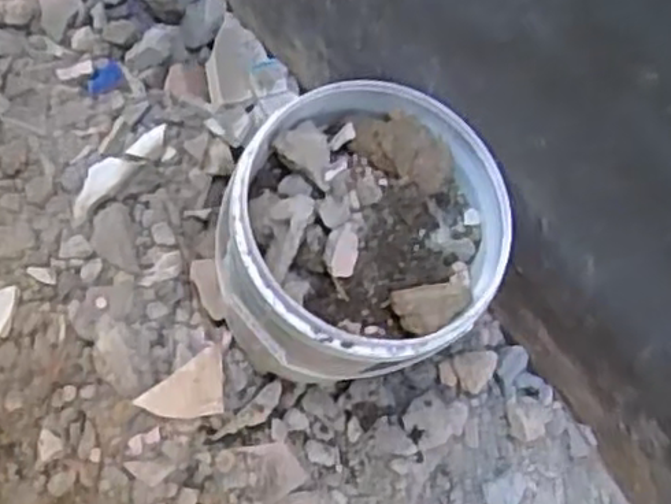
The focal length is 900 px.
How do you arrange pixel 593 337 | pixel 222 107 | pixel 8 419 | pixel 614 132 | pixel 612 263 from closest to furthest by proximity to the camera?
pixel 614 132
pixel 612 263
pixel 593 337
pixel 8 419
pixel 222 107

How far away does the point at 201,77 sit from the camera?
1.388 metres

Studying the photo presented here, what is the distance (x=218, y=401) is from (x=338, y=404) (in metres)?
0.171

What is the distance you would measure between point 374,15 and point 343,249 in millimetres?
278

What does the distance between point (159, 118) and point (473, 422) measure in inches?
25.24

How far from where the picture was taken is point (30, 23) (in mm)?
1412

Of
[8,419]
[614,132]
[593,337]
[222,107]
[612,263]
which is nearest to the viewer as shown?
[614,132]

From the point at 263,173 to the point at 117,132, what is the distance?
1.328 feet

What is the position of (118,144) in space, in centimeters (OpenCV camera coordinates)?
(-31.9, -15.8, 132.4)

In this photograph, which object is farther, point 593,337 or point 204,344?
point 204,344

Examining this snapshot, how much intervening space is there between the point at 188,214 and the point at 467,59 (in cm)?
51.6

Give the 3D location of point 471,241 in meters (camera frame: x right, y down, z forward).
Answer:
(0.158, -0.011, 1.052)

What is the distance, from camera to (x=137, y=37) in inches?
55.56

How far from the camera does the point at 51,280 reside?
1.232 m

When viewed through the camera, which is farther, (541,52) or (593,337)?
(593,337)

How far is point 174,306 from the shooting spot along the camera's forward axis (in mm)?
1232

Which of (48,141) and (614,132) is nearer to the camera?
(614,132)

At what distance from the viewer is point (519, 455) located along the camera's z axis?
4.216 ft

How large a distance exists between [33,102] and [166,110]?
198mm

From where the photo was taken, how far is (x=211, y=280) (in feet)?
4.094

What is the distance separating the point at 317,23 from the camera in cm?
125.3

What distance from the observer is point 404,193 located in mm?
1013

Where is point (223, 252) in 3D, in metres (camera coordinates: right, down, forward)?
(-0.147, 0.001, 1.185)
